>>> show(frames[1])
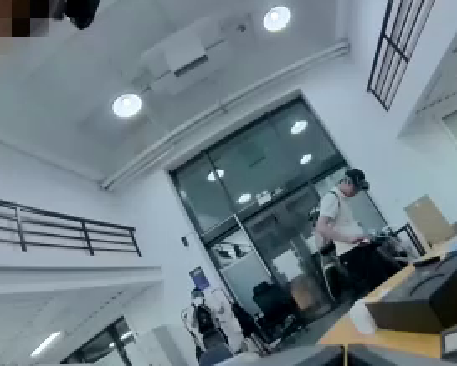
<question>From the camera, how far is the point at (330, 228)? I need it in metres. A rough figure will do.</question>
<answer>1.9 m</answer>
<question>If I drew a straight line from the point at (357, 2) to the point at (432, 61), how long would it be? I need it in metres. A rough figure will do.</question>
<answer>2.4 m</answer>
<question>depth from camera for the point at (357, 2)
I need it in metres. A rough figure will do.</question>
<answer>4.1 m</answer>
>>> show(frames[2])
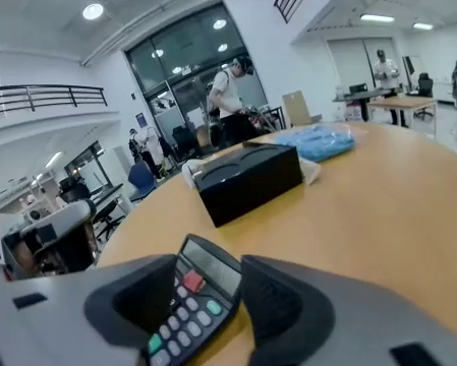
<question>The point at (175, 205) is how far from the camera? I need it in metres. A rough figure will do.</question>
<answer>0.4 m</answer>
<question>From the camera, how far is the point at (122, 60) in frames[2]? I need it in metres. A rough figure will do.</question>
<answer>3.3 m</answer>
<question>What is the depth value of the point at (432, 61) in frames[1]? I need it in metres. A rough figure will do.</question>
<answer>2.6 m</answer>
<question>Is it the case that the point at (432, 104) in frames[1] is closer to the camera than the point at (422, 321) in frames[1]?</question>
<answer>no</answer>
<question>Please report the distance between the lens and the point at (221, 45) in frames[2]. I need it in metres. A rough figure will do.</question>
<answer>3.6 m</answer>
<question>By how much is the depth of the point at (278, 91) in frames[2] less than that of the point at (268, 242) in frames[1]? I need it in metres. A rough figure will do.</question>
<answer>1.0 m</answer>
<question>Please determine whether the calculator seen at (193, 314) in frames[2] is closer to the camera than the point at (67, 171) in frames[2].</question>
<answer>yes</answer>
